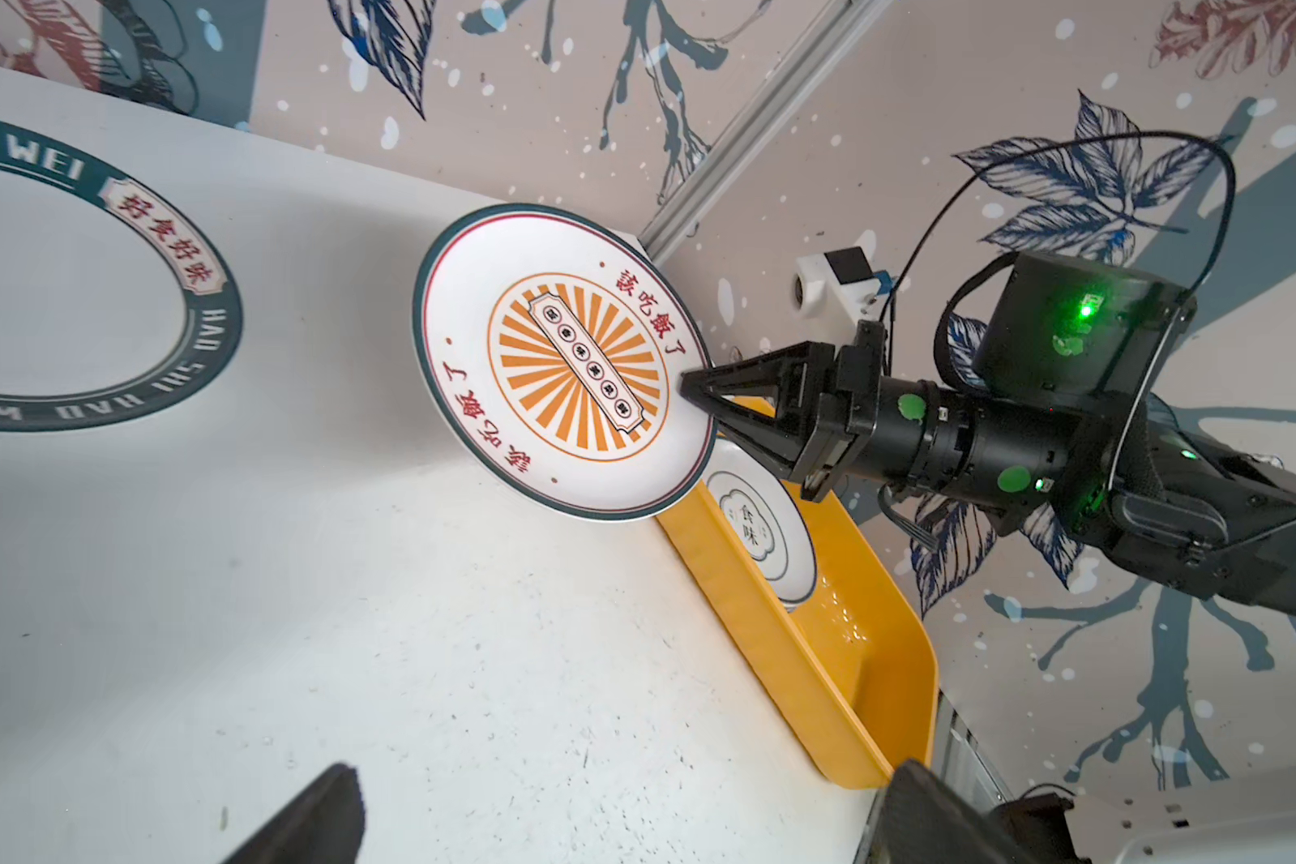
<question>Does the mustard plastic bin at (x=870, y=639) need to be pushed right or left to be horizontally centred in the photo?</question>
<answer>left</answer>
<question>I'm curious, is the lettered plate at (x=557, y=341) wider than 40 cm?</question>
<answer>no</answer>
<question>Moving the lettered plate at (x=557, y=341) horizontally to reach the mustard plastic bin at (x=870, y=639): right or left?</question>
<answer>right</answer>
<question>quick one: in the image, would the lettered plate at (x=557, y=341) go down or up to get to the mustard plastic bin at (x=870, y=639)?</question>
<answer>down</answer>
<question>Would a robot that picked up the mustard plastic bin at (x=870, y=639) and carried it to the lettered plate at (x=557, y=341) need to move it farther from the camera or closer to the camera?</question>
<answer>closer</answer>
